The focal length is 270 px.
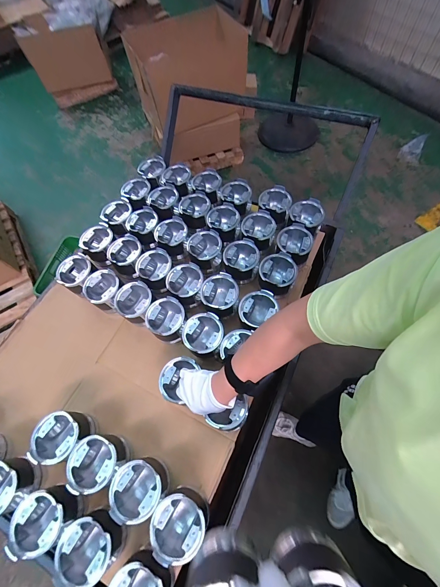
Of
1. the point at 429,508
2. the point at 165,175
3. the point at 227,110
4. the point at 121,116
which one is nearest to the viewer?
the point at 429,508

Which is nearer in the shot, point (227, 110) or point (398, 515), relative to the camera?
point (398, 515)

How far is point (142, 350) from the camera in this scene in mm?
715

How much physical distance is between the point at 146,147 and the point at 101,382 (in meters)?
1.855

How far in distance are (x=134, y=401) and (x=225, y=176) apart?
4.964 feet

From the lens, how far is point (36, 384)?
71.6 centimetres

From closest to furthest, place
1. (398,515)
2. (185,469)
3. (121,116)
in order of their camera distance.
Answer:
1. (398,515)
2. (185,469)
3. (121,116)

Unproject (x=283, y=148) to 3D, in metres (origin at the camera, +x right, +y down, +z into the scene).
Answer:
(0.439, -1.013, 1.853)

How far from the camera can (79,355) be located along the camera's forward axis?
2.434ft

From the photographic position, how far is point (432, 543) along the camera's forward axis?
7.63 inches

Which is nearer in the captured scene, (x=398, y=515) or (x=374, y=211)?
(x=398, y=515)

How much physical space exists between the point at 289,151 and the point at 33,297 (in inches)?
72.54

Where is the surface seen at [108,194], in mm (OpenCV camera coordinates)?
(-786, -699, 1879)

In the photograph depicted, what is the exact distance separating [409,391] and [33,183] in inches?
97.41

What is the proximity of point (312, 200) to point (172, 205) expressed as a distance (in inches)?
16.53

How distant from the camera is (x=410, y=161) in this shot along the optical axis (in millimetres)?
1754

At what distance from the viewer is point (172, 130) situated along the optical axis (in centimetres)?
99.9

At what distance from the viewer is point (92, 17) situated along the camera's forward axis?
1873 millimetres

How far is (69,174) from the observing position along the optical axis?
75.04 inches

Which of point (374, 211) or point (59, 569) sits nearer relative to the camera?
point (59, 569)

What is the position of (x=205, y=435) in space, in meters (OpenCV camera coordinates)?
(-0.033, 0.328, 0.617)

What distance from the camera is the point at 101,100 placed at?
2.188 meters

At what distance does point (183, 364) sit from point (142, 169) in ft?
2.271
